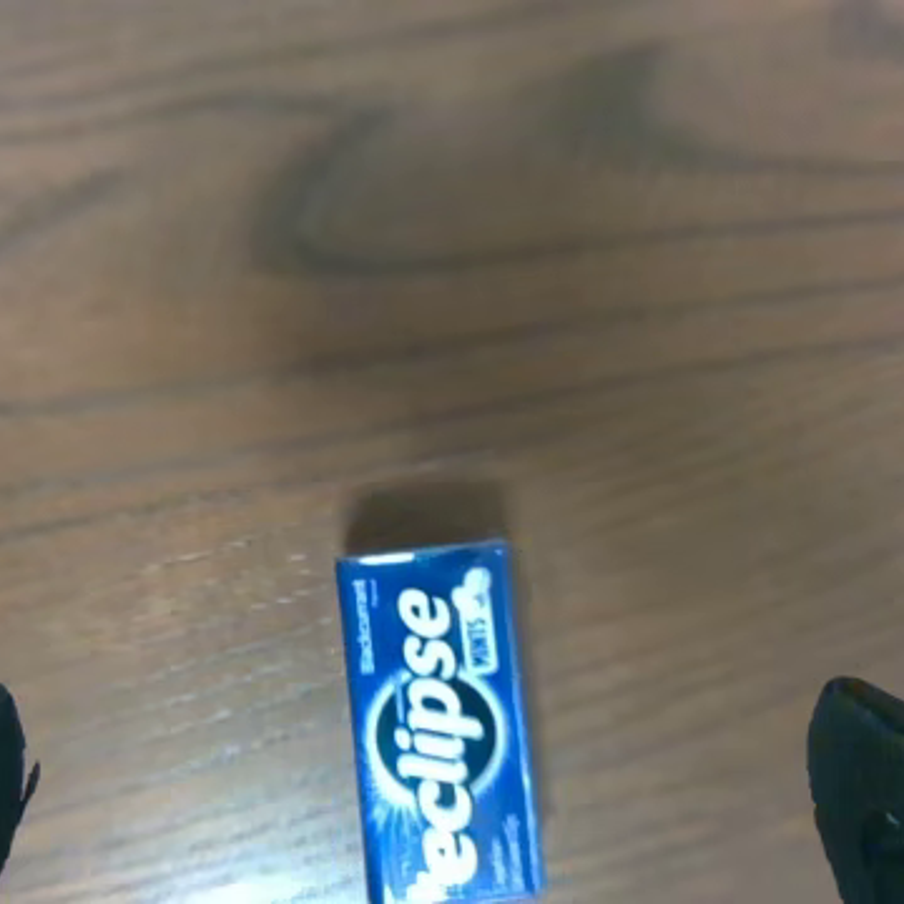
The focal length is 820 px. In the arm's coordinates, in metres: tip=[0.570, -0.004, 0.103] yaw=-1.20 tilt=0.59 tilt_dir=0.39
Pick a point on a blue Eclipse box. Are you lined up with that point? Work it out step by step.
Blue Eclipse box: pixel (425, 598)
Spot straight below the gripper: (410, 671)
Gap right in the picture: about 0.003 m
Gap up in the picture: about 0.016 m
Picture right, in the arm's axes = (cos(yaw), sin(yaw)) = (cos(-1.20), sin(-1.20)) = (0.362, -0.932)
Picture up, in the arm's axes = (-sin(yaw), cos(yaw)) = (0.932, 0.362)
Move = gap right * picture right + gap up * picture up = 0.003 * (0.362, -0.932) + 0.016 * (0.932, 0.362) = (0.016, 0.003) m
New position = tip + move = (0.570, -0.004) + (0.016, 0.003) = (0.586, -0.001) m
Length of the move = sqrt(0.016^2 + 0.003^2) = 0.016 m
Lined up (within 0.02 m)? 0.016 < 0.02, so yes
